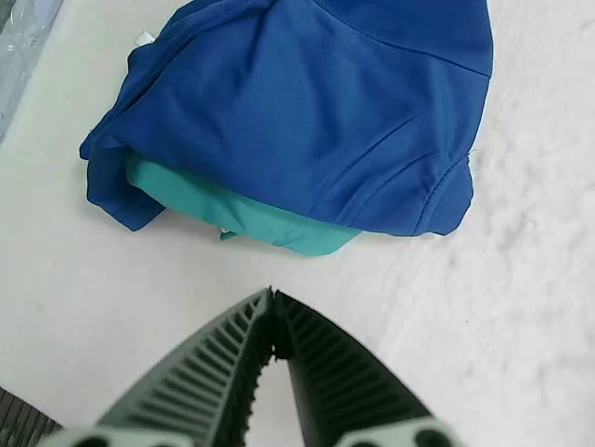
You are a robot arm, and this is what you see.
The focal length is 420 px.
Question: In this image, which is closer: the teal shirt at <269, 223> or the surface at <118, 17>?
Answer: teal shirt at <269, 223>

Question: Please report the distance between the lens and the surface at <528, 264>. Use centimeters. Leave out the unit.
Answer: 25.9

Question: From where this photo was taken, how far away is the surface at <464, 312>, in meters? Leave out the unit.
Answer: 0.264

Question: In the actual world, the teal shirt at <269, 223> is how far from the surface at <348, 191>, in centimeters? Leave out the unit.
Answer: 5.3

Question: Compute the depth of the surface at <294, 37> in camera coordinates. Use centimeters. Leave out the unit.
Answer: 24.7

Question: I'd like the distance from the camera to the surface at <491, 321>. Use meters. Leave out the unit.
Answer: 0.260

